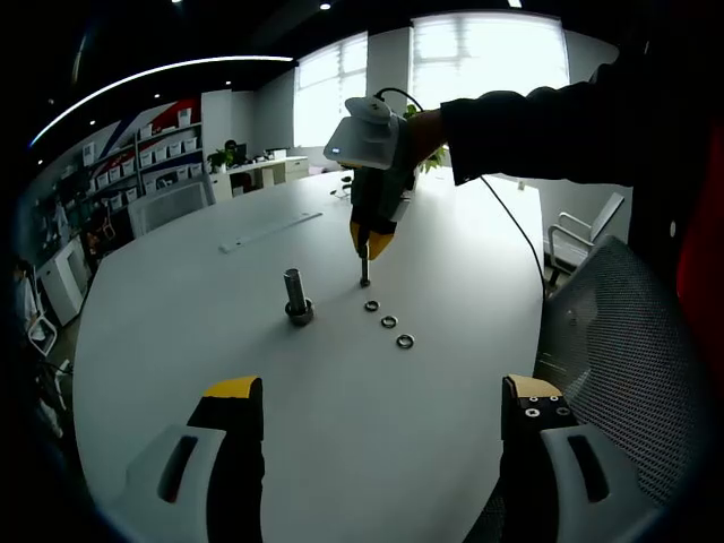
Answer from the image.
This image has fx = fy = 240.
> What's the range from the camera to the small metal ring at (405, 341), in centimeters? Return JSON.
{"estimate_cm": 26.8}
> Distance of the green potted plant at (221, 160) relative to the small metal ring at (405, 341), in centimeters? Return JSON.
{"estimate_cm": 337.9}
